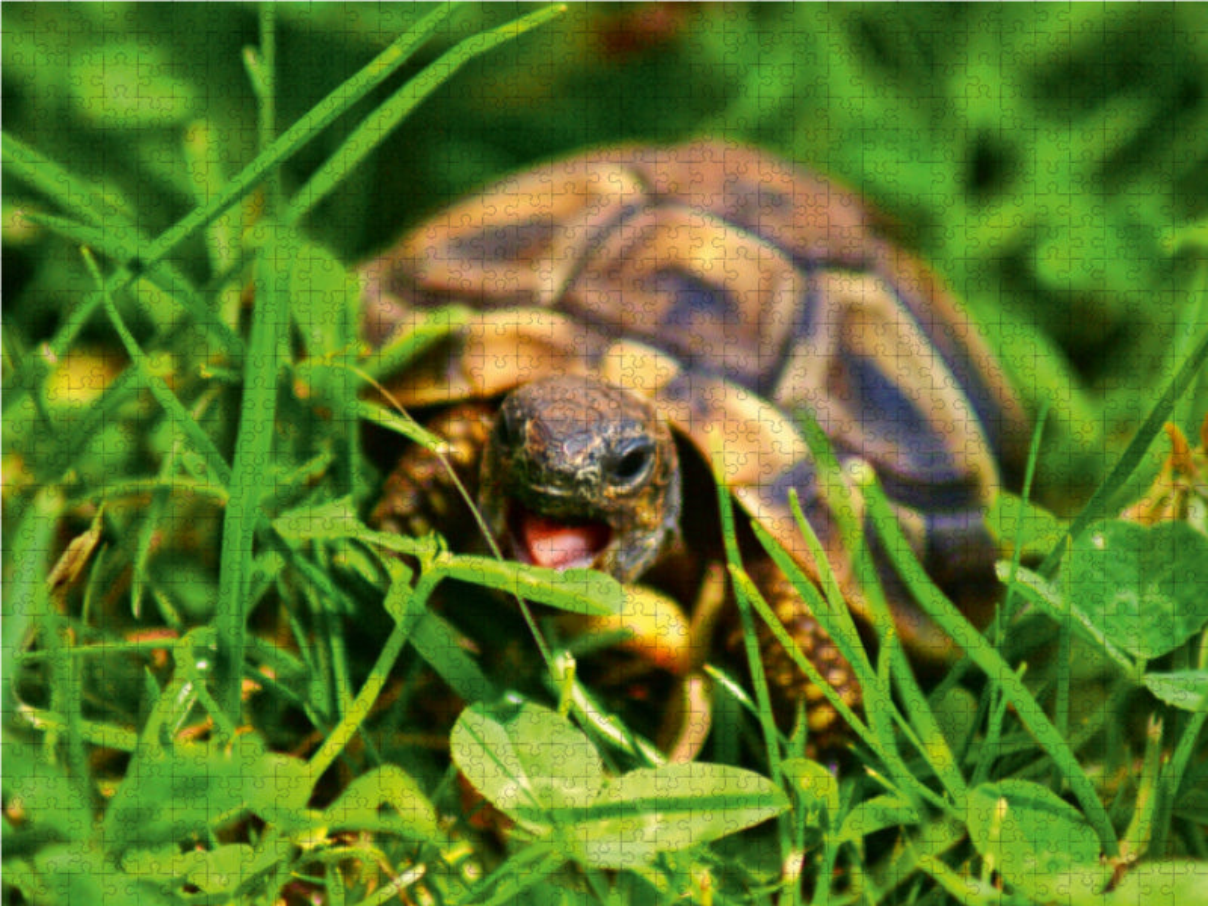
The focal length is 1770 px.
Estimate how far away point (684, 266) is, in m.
0.217
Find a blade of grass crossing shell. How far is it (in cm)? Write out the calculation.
Pixel: (988, 663)
Edges: (861, 482), (1118, 850)
Span in pixels = √((1118 - 861)² + (850 - 482)²) = 449 px
Physical span ≈ 4.0 cm
Distance = focal length × physical span / span in pixels = 1770 × 4.0 / 449 = 15.8 cm
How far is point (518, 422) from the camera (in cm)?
18.7
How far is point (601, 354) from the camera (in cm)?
20.6
